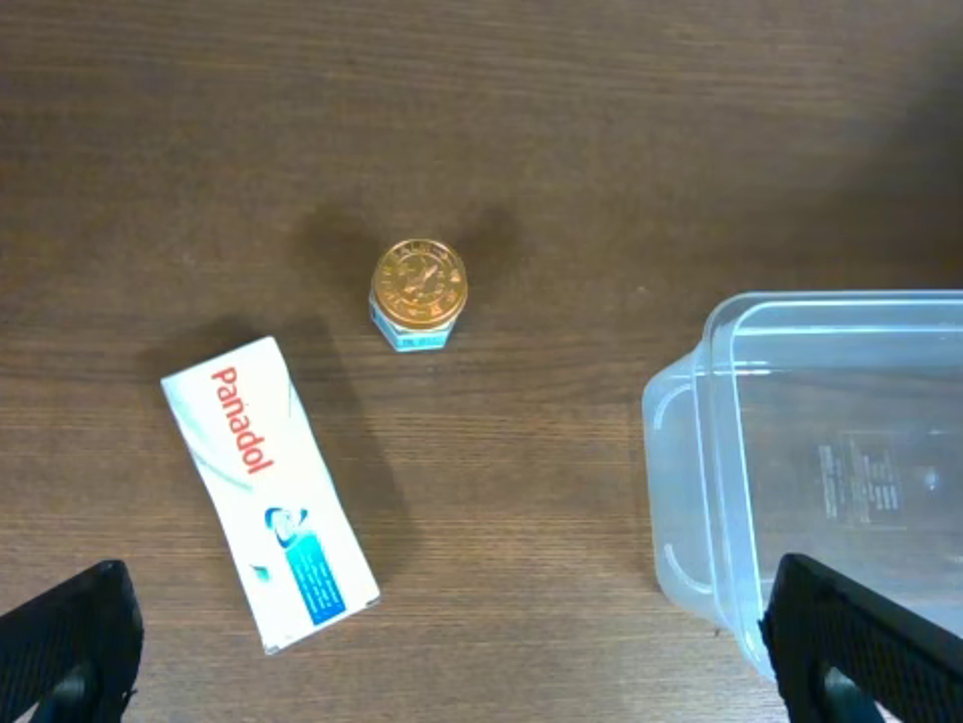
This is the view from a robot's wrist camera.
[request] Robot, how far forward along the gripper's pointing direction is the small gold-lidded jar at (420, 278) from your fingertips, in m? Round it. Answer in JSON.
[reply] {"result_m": 0.19}
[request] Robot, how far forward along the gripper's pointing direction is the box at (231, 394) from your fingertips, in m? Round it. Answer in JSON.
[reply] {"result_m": 0.17}
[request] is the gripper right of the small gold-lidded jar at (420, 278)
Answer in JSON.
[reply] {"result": true}
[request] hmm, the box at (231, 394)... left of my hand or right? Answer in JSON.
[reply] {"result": "left"}
